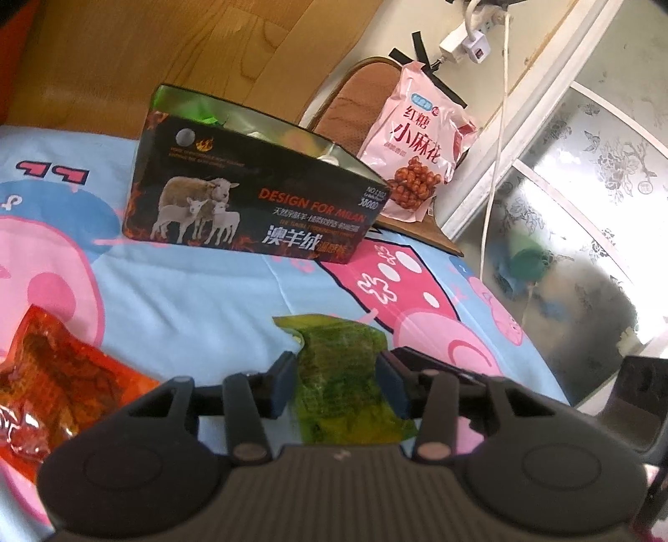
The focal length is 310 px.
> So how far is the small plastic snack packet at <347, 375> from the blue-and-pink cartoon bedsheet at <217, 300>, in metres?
0.09
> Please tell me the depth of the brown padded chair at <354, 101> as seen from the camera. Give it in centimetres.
40
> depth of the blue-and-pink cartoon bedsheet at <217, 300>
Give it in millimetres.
171
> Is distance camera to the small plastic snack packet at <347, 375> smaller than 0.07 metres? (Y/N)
N
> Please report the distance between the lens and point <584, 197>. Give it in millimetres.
479
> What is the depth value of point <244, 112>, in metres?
0.26
